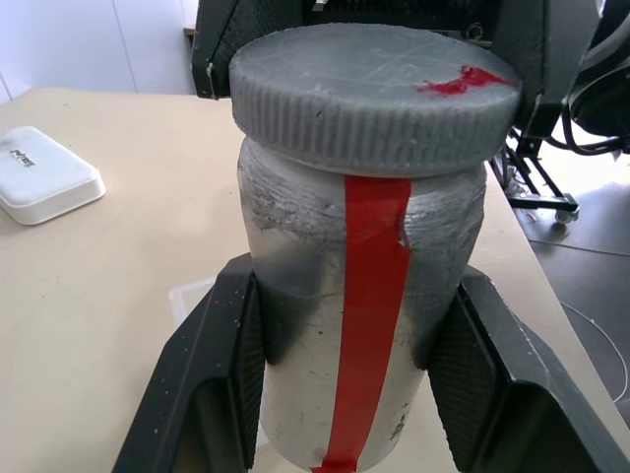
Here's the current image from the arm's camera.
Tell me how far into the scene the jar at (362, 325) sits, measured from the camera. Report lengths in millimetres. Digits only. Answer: 67
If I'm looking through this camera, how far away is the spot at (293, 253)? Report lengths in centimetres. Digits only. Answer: 6.3
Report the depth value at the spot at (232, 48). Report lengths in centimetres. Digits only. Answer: 6.8
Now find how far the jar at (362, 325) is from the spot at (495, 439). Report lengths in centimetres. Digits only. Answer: 2.8
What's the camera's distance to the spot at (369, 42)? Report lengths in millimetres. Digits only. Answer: 69
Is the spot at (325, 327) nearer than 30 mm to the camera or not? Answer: No
